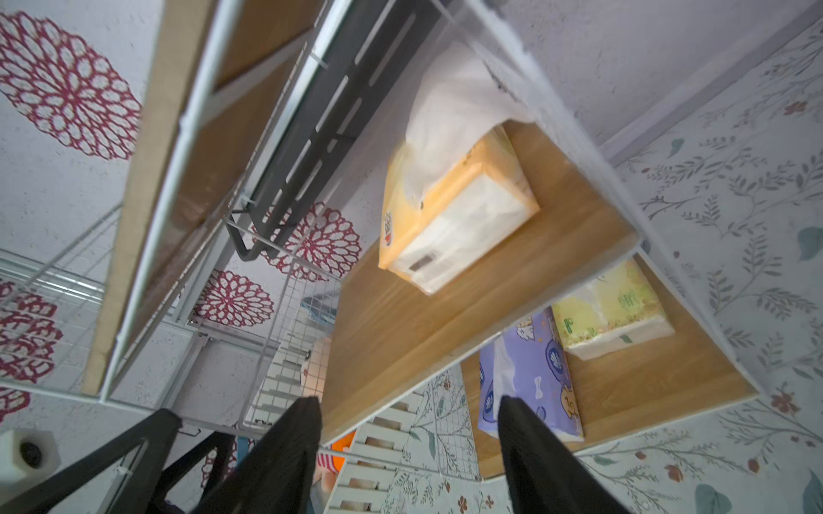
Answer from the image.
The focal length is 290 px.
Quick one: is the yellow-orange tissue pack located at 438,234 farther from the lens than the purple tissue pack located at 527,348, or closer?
closer
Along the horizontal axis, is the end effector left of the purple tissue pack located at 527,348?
yes
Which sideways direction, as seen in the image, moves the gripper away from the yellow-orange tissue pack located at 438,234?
left
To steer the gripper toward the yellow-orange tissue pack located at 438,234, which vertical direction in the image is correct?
up
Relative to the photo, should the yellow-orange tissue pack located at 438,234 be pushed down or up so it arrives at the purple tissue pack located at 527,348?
down
